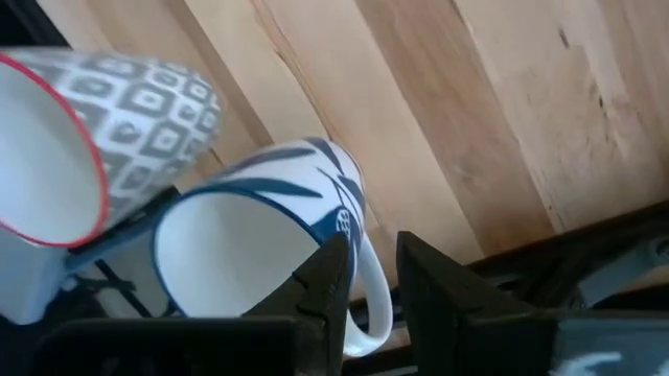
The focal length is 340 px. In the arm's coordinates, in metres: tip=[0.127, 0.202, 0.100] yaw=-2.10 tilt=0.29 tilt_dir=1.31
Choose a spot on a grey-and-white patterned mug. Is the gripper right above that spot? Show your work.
Grey-and-white patterned mug: pixel (112, 114)
Going straight down, the gripper lands at: (410, 144)
Offset right in the picture ≈ -0.114 m
Offset up in the picture ≈ 0.032 m
Picture right, in the arm's axes = (cos(yaw), sin(yaw)) = (cos(-2.10), sin(-2.10)) = (-0.505, -0.863)
Picture up, in the arm's axes = (-sin(yaw), cos(yaw)) = (0.863, -0.505)
Move = offset right × picture right + offset up × picture up = -0.114 × (-0.505, -0.863) + 0.032 × (0.863, -0.505) = (0.085, 0.082) m
New position = tip + move = (0.127, 0.202) + (0.085, 0.082) = (0.212, 0.284) m
Length of the move = √(0.085² + 0.082²) = 0.118 m
Lined up (within 0.02 m)? 0.118 ≥ 0.02, so no
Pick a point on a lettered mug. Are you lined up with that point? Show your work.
Lettered mug: pixel (247, 226)
Going straight down, the gripper lands at: (410, 144)
Offset right in the picture ≈ -0.056 m
Offset up in the picture ≈ -0.011 m
Picture right, in the arm's axes = (cos(yaw), sin(yaw)) = (cos(-2.10), sin(-2.10)) = (-0.505, -0.863)
Picture up, in the arm's axes = (-sin(yaw), cos(yaw)) = (0.863, -0.505)
Move = offset right × picture right + offset up × picture up = -0.056 × (-0.505, -0.863) + (-0.011) × (0.863, -0.505) = (0.019, 0.054) m
New position = tip + move = (0.127, 0.202) + (0.019, 0.054) = (0.146, 0.256) m
Length of the move = √(0.019² + 0.054²) = 0.057 m
Lined up (within 0.02 m)? 0.057 ≥ 0.02, so no
